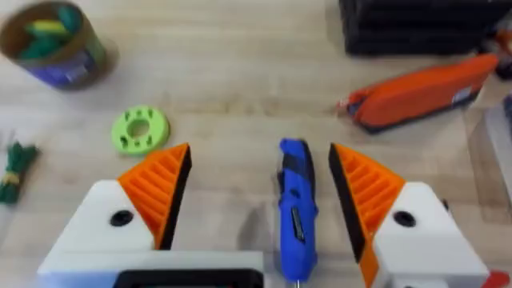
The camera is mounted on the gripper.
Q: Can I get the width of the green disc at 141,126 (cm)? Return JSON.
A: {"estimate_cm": 9.1}
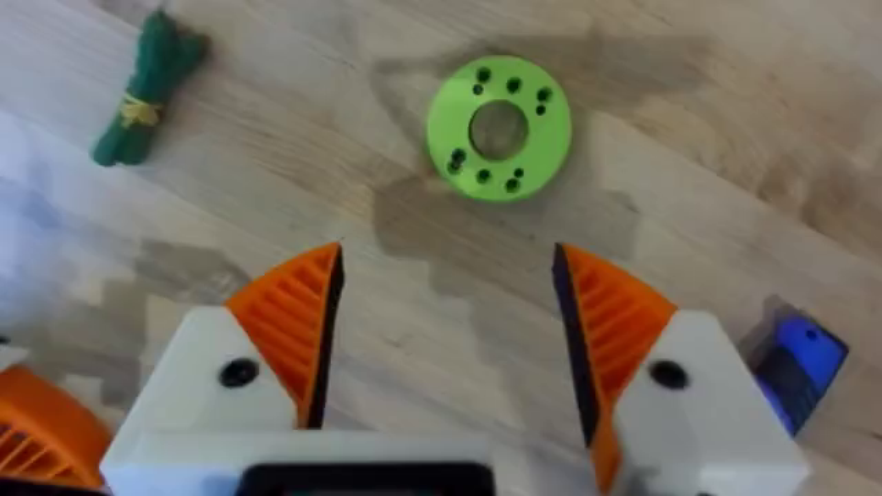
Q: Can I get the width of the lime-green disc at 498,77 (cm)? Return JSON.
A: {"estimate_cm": 8.8}
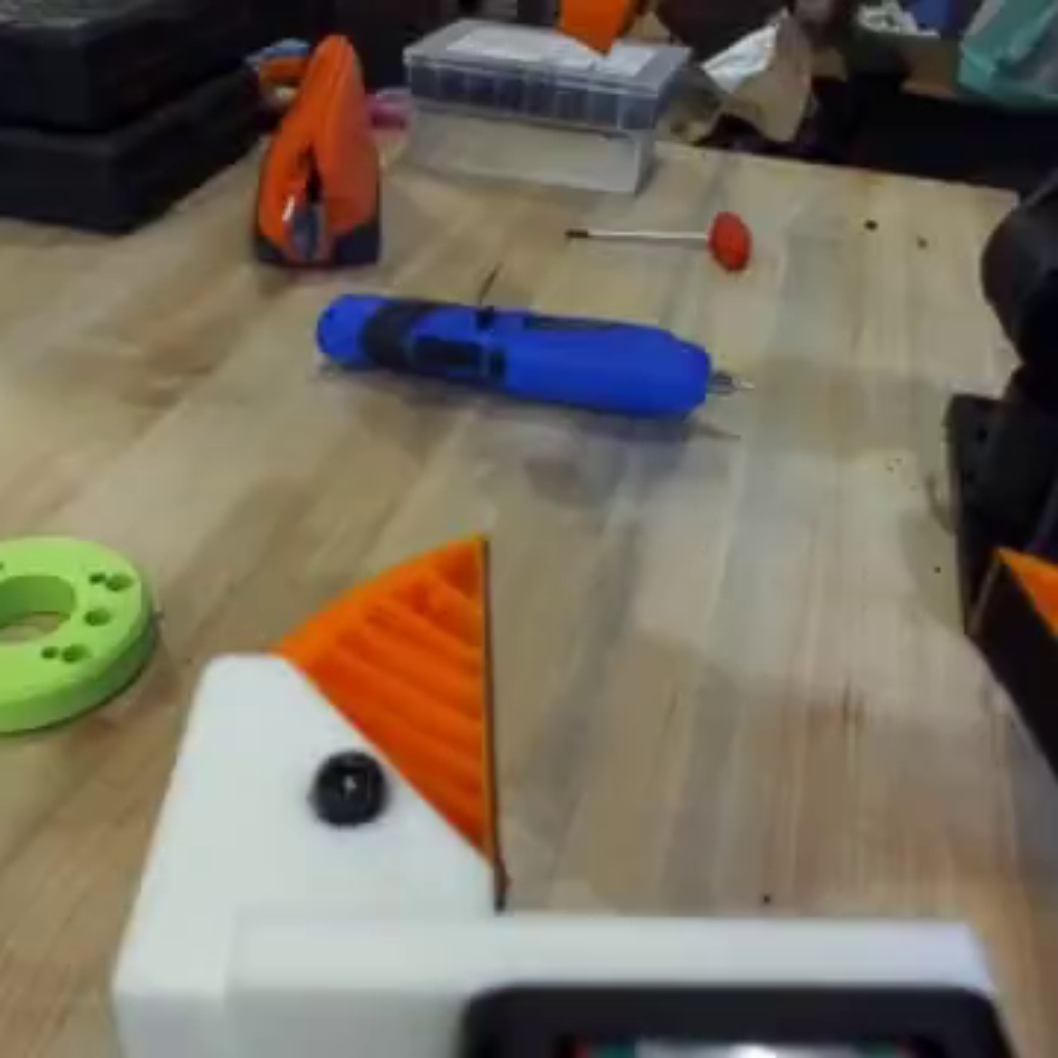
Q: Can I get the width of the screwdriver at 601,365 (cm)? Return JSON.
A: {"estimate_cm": 4.2}
